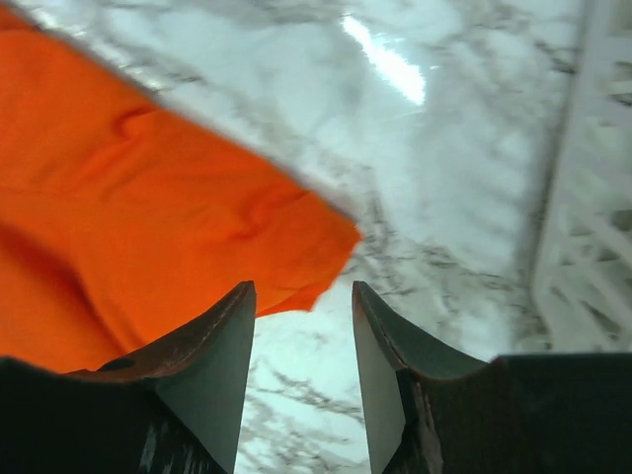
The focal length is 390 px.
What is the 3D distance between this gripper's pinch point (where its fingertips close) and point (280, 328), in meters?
0.131

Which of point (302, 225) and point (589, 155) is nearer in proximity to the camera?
point (589, 155)

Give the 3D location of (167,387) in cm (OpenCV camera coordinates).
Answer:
(-2.5, 2.5, 6.5)

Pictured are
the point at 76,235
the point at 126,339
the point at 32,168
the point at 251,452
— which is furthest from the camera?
the point at 251,452

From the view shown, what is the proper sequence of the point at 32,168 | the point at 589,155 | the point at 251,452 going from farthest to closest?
the point at 251,452, the point at 32,168, the point at 589,155

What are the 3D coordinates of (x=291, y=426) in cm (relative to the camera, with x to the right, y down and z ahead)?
(-2.3, 15.9, 32.8)

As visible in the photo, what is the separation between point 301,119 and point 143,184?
0.090 m

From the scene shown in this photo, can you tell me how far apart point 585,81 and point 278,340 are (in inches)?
9.09

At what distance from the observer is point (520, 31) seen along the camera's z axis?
0.180m

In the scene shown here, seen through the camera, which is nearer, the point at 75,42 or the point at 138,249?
the point at 75,42

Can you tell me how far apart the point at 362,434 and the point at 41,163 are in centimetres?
31.1

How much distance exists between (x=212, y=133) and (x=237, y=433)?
5.69 inches

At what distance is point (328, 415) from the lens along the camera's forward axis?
0.321 meters

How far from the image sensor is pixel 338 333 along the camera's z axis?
27.4 cm

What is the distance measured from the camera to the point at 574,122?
0.182m

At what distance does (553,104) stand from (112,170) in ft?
0.756

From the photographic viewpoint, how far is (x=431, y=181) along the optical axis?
218 mm

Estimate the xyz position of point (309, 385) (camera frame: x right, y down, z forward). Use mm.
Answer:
(-7, 114, 302)

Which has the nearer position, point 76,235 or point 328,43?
point 328,43

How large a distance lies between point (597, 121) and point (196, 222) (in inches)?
7.75

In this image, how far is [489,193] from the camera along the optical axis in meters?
0.222

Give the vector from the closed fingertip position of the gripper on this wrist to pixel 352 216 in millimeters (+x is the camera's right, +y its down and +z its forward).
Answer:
(26, -33, 79)

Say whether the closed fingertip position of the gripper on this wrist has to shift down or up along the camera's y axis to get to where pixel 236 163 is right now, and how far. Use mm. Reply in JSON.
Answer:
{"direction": "up", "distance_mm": 59}

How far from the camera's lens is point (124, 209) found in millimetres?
213

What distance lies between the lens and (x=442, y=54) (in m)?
0.185

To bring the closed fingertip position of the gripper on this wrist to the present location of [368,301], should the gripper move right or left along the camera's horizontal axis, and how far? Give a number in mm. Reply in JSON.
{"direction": "right", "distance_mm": 22}

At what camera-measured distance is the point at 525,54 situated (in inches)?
7.30
